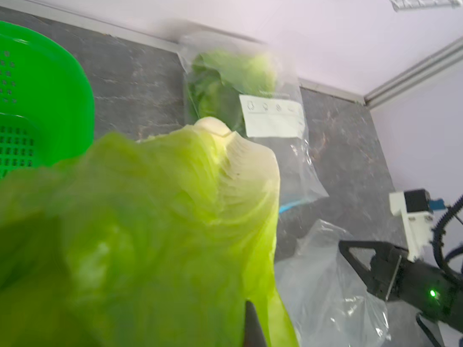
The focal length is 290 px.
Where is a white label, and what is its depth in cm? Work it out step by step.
Location: (275, 117)
Edge pixels: (272, 99), (272, 137)
Size in the image = 137 - 99 = 38 px
Physical size ~ 5.3 cm
Depth = focal length * physical size / size in the image = 290 * 5.3 / 38 = 40.4 cm
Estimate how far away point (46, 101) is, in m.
0.292
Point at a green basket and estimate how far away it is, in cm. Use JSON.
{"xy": [1, 82], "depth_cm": 27.9}
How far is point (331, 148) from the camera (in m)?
0.615
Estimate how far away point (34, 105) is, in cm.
30.3
